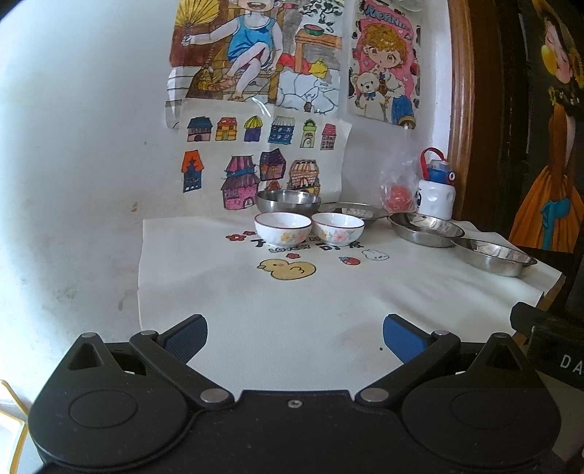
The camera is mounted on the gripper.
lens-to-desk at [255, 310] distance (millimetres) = 255
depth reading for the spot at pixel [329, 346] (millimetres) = 215
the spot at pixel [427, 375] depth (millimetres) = 67
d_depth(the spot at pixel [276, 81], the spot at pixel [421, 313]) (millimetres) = 215
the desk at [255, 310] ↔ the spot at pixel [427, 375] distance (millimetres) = 204
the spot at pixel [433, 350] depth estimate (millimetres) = 78
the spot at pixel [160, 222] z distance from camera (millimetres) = 463
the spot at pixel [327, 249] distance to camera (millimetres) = 412
